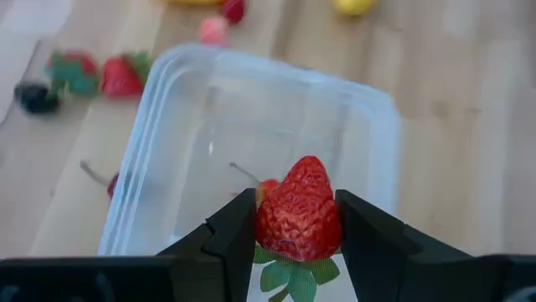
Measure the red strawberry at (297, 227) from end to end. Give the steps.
Physical size ≈ 3.1 cm
Edge pixels: (288, 173), (303, 261)
Size in pixels = √((303 - 288)² + (261 - 173)²) = 89 px
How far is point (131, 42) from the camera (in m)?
0.24
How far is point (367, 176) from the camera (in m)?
0.26
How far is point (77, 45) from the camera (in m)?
0.24
